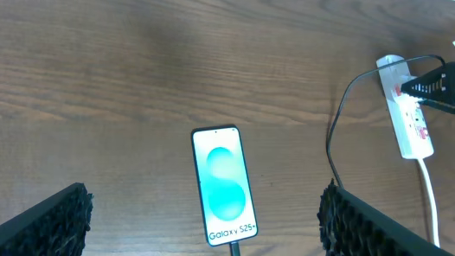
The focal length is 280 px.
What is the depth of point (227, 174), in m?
0.406
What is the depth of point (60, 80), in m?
0.383
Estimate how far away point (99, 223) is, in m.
0.345
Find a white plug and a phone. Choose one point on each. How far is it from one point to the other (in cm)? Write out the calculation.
White plug: pixel (405, 108), depth ≈ 53.1 cm
Phone: pixel (220, 163), depth ≈ 40.7 cm
Gap in the image plane ≈ 36.7 cm
Depth gap = 53.1 − 40.7 = 12.4 cm
Straight-line distance = √(gap in the image plane² + depth gap²) = √(36.7² + 12.4²) = 38.7 cm
